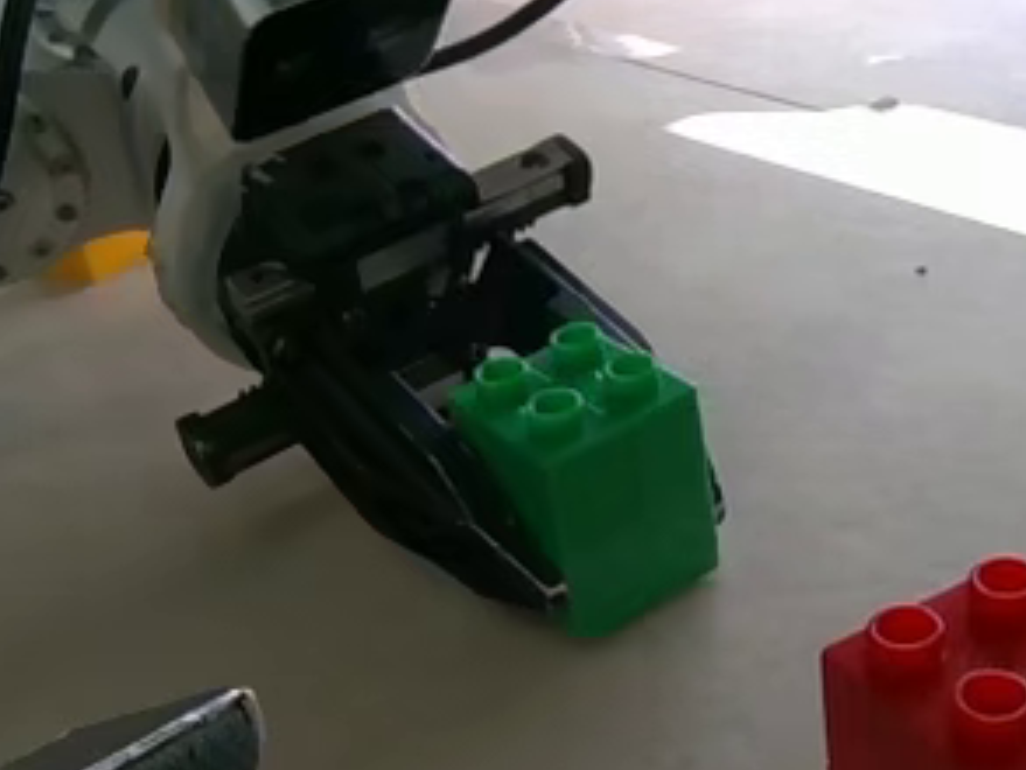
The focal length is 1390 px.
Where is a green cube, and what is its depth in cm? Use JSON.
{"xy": [586, 432], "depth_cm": 22.7}
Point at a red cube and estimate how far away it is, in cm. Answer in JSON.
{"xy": [1006, 729], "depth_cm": 15.0}
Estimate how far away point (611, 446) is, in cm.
22.7
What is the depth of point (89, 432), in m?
0.338
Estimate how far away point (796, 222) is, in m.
0.376
